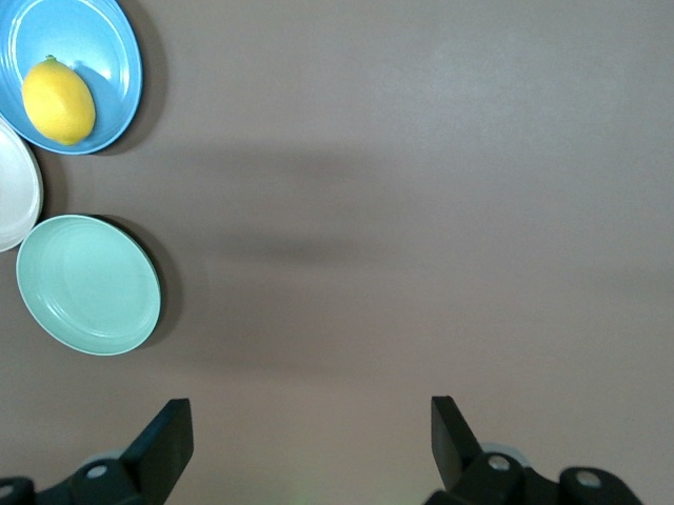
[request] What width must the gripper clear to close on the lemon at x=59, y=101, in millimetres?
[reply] 69 millimetres
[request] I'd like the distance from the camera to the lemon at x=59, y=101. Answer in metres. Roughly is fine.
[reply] 0.42 metres
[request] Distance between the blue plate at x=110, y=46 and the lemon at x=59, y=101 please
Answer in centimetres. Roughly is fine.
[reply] 9 centimetres
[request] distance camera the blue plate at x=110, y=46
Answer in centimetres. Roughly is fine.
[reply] 45 centimetres
